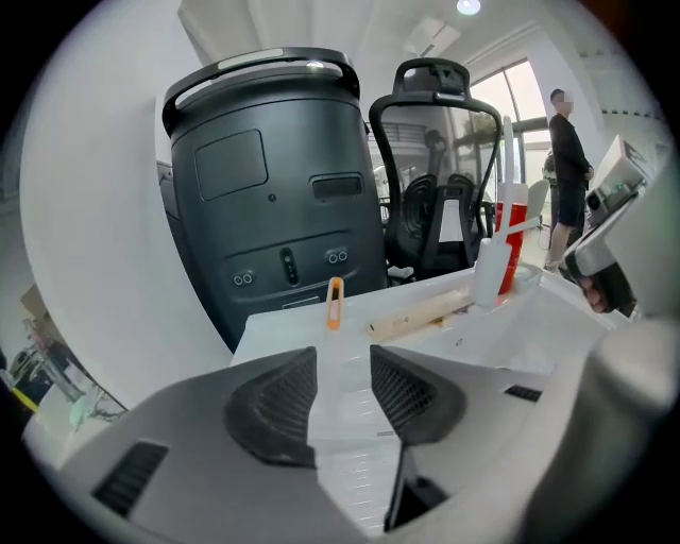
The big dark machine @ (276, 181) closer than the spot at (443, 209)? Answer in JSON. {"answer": true}
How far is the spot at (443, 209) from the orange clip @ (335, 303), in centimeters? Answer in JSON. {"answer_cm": 52}
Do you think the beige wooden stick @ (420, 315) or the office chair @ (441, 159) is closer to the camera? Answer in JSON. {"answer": "beige wooden stick"}
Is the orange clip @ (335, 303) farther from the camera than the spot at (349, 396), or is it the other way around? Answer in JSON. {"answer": "orange clip @ (335, 303)"}
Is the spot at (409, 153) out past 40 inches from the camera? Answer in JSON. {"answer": false}
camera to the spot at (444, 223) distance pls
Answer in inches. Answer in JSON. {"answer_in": 20}
